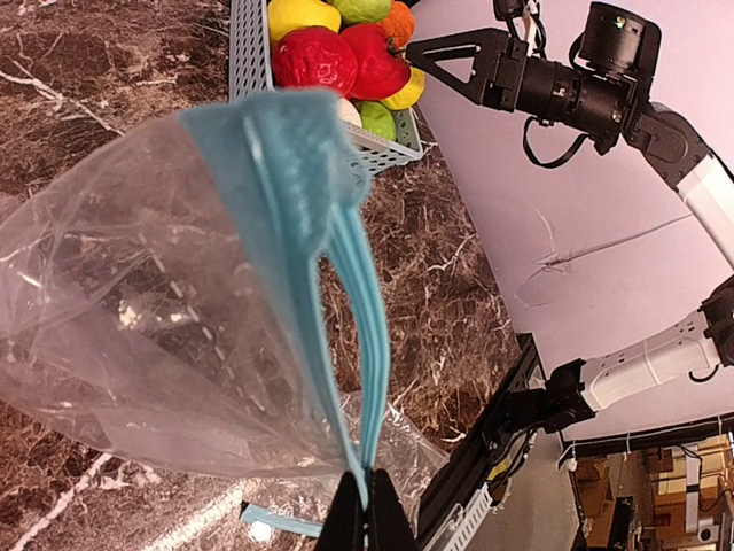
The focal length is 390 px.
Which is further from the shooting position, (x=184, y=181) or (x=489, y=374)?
(x=489, y=374)

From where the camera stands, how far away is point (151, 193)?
0.804 feet

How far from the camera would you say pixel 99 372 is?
0.20 meters

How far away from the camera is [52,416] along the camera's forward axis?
18.0 centimetres

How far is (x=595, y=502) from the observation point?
2.45m

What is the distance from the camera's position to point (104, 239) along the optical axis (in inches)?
8.66

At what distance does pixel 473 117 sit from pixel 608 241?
0.34 m

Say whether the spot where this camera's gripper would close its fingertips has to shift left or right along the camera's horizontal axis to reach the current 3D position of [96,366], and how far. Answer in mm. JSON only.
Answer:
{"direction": "left", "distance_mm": 160}

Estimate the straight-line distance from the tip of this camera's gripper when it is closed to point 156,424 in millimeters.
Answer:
182

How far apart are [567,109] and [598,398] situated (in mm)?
376

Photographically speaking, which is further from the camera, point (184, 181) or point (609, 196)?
point (609, 196)

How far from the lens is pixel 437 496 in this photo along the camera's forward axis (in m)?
0.41

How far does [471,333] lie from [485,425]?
137mm

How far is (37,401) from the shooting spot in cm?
17.4

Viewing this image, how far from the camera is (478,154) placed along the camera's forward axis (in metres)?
0.70

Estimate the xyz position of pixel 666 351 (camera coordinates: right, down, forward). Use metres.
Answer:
(0.377, 0.091, 0.371)

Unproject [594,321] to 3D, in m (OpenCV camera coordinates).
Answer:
(0.448, 0.085, 0.648)

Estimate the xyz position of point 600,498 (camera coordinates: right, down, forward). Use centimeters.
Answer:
(200.5, 182.7, 245.7)

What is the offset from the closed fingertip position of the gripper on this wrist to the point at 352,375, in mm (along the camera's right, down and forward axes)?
(-7, 42, 283)

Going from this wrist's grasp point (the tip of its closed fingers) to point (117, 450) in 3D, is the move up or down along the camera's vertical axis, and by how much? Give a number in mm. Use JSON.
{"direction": "down", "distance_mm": 58}

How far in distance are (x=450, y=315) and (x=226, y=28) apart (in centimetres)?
46.9

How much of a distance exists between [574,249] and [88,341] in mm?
717

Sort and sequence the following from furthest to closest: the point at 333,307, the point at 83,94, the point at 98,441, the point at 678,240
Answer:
the point at 678,240, the point at 333,307, the point at 83,94, the point at 98,441

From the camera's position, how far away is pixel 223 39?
37.3cm

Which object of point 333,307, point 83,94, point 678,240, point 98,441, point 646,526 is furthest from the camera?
point 646,526

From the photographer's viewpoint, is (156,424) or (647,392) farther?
(647,392)

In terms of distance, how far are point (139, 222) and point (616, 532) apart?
13.002 ft
